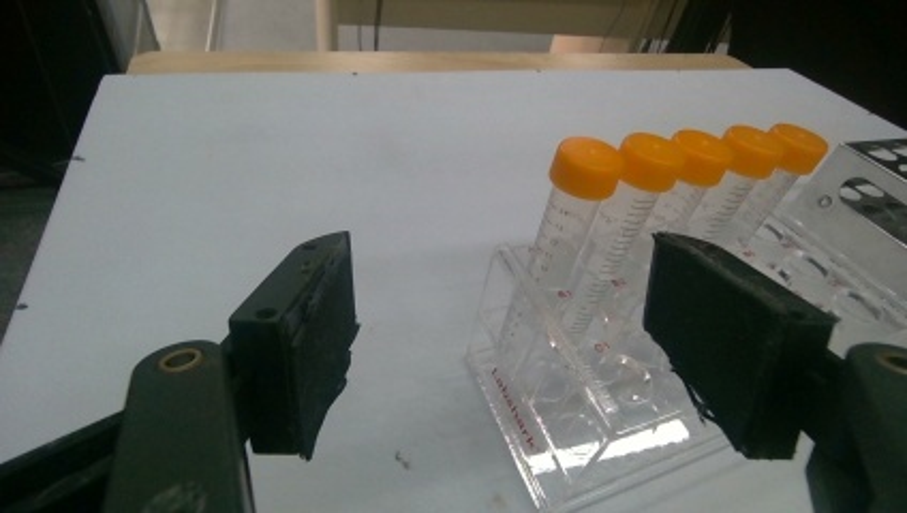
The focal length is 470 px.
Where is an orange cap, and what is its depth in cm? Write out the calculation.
Location: (587, 165)
Opposite edges: (557, 155), (616, 181)
Size in pixels = sqrt((616 - 557)^2 + (181 - 155)^2) = 64 px
True size ≈ 1.9 cm
Distance = focal length * true size / size in pixels = 470 * 1.9 / 64 = 14.0 cm
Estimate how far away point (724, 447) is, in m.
0.208
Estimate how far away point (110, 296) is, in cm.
21.9
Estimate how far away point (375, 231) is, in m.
0.279
